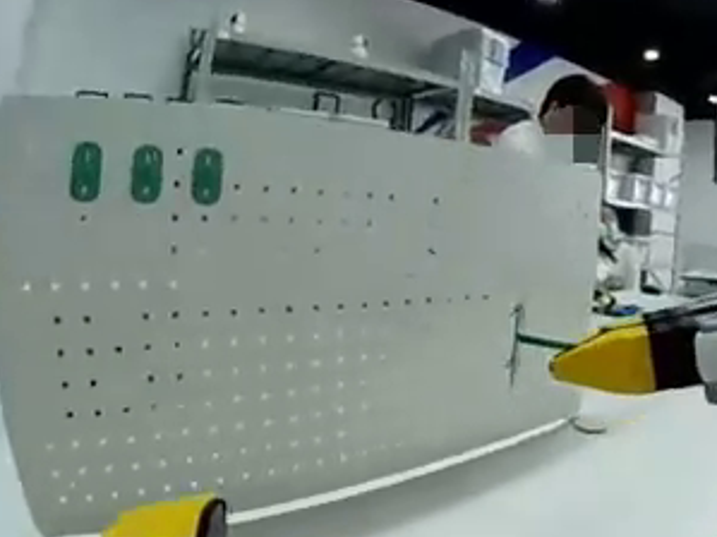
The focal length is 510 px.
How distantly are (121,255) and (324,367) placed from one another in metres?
0.214

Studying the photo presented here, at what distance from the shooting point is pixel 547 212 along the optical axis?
599 mm

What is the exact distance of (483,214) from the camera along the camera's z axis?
1.795 ft

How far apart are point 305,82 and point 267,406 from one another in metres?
2.735

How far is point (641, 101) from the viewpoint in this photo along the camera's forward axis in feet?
14.663

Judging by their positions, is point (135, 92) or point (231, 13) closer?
point (135, 92)

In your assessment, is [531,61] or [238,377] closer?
[238,377]

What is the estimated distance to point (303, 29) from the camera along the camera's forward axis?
288.4 cm

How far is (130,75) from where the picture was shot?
2.437 meters

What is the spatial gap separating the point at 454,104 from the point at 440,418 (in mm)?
3028

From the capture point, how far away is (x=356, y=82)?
2899mm

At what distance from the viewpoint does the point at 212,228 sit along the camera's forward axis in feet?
1.343

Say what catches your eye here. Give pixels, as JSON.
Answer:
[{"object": "hook", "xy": [543, 344]}]

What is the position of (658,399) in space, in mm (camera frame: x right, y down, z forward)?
(499, 231, 734)

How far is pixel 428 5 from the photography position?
3292 millimetres

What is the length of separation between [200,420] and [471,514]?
0.275 metres

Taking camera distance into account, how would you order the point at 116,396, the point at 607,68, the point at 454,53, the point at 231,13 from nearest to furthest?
the point at 116,396 → the point at 231,13 → the point at 454,53 → the point at 607,68

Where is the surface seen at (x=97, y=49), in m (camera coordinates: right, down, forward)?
(-1.500, -1.131, 2.317)
